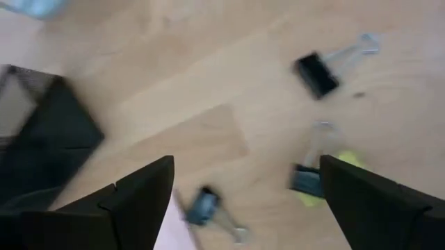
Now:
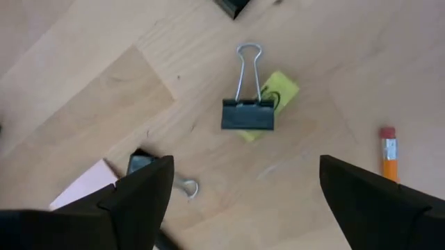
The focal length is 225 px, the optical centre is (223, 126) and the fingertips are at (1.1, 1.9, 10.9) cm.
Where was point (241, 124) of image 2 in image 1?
[305, 189]
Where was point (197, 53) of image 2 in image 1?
[277, 120]
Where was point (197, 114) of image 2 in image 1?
[263, 170]
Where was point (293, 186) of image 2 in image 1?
out of view
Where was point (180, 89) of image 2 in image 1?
[255, 146]
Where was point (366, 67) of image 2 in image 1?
out of view
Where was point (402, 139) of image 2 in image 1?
out of view
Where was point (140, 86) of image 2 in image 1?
[223, 135]
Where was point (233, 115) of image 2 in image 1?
[301, 179]
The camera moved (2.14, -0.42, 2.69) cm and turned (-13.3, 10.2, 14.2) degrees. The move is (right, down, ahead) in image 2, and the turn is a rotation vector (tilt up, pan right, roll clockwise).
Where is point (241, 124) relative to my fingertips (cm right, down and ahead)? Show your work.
Match in image 1: (305, 189)
Lens distortion: small
With the camera's turn undone = (305, 189) rotated by (13.3, -10.2, -14.2) degrees = (266, 118)
Shift in x = 266 − 241 = 25 px
Pixels from centre = 266 − 223 = 43 px
Depth = (focal length × move right − pixels from centre × move ahead) / shift = (225 × 2.14 − 43 × 2.69) / 25 = (481.5 − 115.67) / 25 = 365.83 / 25 = 14.6 cm
Right of the camera = (x − centre x) × depth / focal length = (241 − 223) × 14.6 / 225 = 1.2 cm
Down from the camera = (y − centre y) × depth / focal length = (124 − 126) × 14.6 / 225 = -0.1 cm
From the fingertips = (right, down, depth) − fingertips = (1.2, -0.1, 14.6) − (1.1, 1.9, 10.9) = (0.1, -2.0, 3.7) cm
Would closing now pinch that exact spot? no
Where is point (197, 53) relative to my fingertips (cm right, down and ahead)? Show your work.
Match in image 1: (277, 120)
Lens distortion: small
With the camera's turn undone = (277, 120) rotated by (13.3, -10.2, -14.2) degrees = (228, 59)
Shift in x = 228 − 197 = 31 px
Pixels from centre = 228 − 223 = 5 px
Depth = (focal length × move right − pixels from centre × move ahead) / shift = (225 × 2.14 − 5 × 2.69) / 31 = (481.5 − 13.45) / 31 = 468.05 / 31 = 15.1 cm
Right of the camera = (x − centre x) × depth / focal length = (197 − 223) × 15.1 / 225 = -1.7 cm
Down from the camera = (y − centre y) × depth / focal length = (53 − 126) × 15.1 / 225 = -4.9 cm
From the fingertips = (right, down, depth) − fingertips = (-1.7, -4.9, 15.1) − (1.1, 1.9, 10.9) = (-2.8, -6.8, 4.2) cm
Would closing now pinch that exact spot? no
